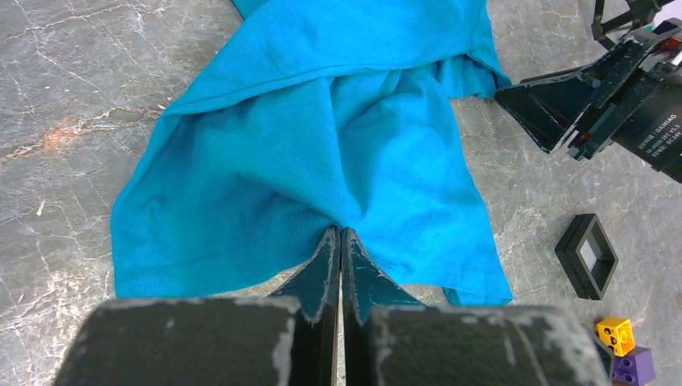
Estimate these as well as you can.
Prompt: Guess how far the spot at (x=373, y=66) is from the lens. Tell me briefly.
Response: The spot at (x=373, y=66) lies at roughly 23.7 cm from the camera.

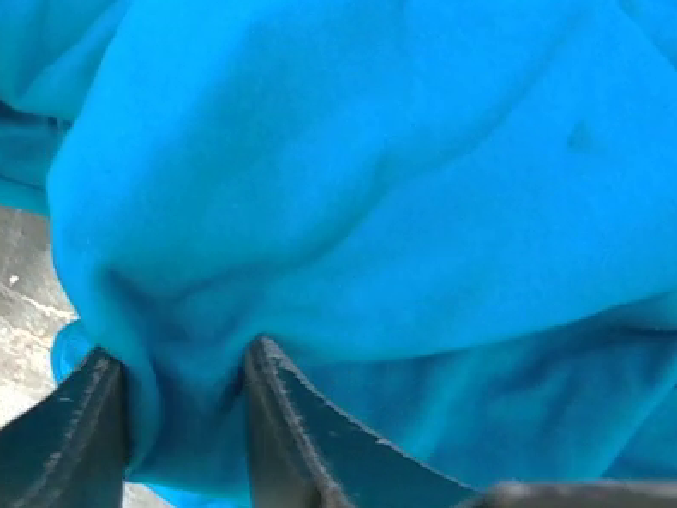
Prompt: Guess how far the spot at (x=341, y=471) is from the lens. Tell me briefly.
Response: The spot at (x=341, y=471) lies at roughly 8.3 cm from the camera.

